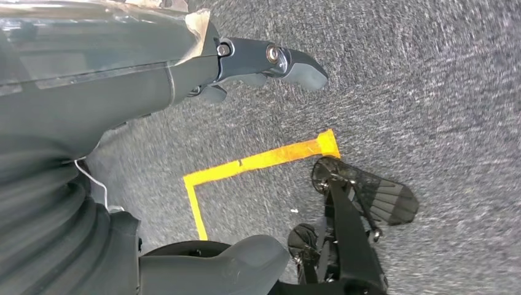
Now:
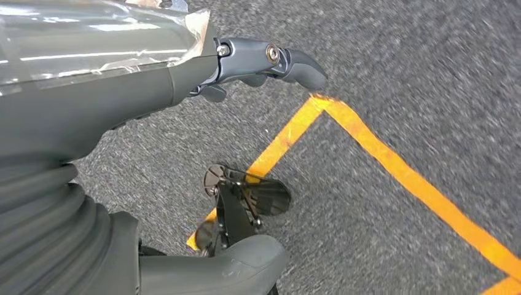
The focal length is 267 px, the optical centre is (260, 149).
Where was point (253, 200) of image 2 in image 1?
[369, 204]
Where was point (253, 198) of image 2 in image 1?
[369, 202]
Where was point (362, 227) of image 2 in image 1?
out of view
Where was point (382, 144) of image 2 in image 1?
out of view
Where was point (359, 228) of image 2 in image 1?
out of view
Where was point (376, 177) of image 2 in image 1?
out of view
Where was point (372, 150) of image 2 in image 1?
out of view
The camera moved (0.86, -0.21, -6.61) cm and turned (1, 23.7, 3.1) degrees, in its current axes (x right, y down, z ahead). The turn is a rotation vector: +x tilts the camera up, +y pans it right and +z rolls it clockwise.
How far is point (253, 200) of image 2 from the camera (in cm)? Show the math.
In image 1: (369, 204)
Lens distortion: small
Corrected for the turn = (369, 204) rotated by (-1, -23.7, -3.1) degrees = (256, 202)
Parallax in x = 256 - 253 = 3 px, too small to triangulate
Estimated depth ~ 72.0 cm
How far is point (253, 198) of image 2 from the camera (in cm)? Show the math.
In image 1: (369, 202)
Lens distortion: small
Corrected for the turn = (369, 202) rotated by (-1, -23.7, -3.1) degrees = (256, 200)
Parallax in x = 256 - 253 = 3 px, too small to triangulate
Estimated depth ~ 72.0 cm
